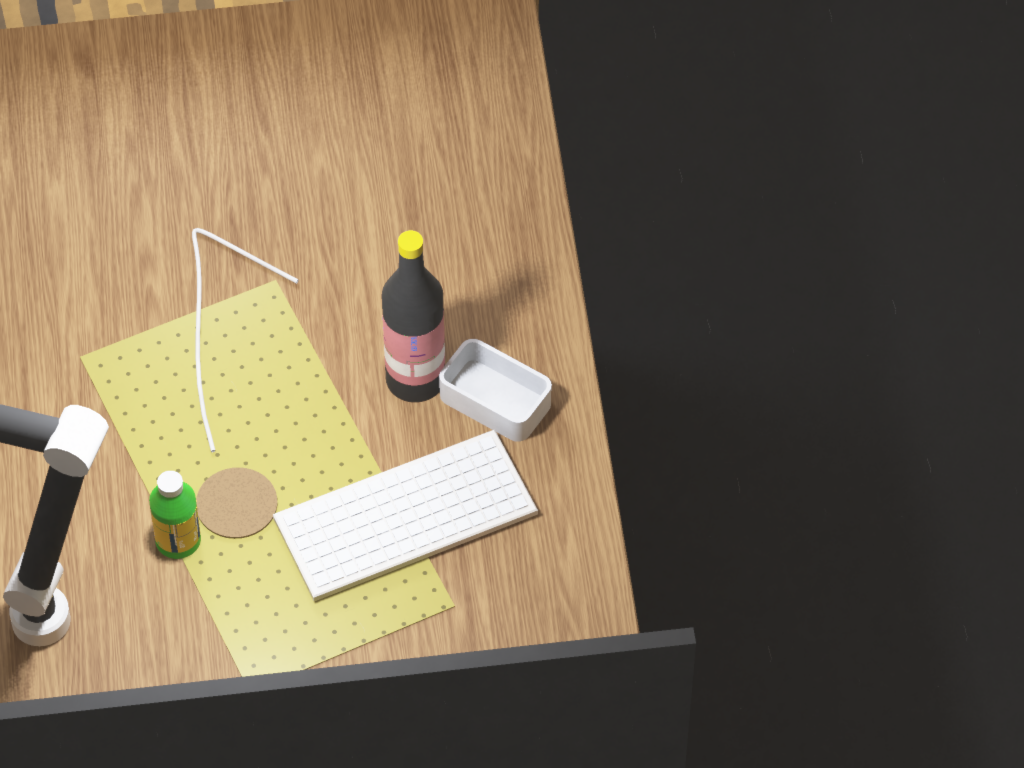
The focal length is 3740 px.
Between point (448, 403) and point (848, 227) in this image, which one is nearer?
point (448, 403)

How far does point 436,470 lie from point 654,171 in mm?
1522

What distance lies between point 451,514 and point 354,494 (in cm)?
12.5

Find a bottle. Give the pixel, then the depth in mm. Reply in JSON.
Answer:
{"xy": [174, 516], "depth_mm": 4528}

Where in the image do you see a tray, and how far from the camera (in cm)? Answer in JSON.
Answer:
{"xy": [495, 390], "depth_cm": 474.3}

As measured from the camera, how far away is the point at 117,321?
4803 mm

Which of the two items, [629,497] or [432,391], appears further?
[629,497]

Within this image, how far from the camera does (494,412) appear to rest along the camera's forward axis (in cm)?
467.8

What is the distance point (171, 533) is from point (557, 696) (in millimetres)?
668

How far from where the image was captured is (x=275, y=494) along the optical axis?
15.272ft

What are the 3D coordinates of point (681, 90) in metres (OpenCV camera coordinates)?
(0.279, -0.484, 6.169)

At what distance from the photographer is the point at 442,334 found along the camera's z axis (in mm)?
4653

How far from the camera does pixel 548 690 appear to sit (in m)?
4.092

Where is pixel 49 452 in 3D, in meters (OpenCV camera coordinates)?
(-0.511, 0.076, 4.137)

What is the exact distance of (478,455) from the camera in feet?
15.326

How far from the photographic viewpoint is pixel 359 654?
4.538 meters

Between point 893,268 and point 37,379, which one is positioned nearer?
point 37,379

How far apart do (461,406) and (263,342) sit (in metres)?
0.275

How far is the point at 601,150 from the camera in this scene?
6.102 m
